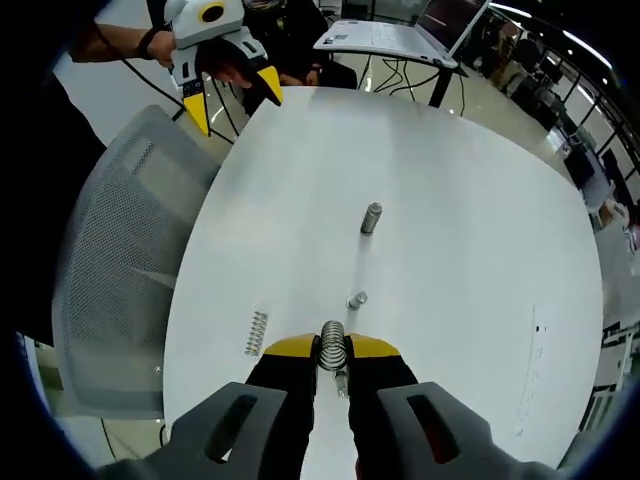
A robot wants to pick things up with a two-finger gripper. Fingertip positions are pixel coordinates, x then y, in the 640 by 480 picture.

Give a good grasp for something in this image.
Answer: [[353, 213], [387, 229]]

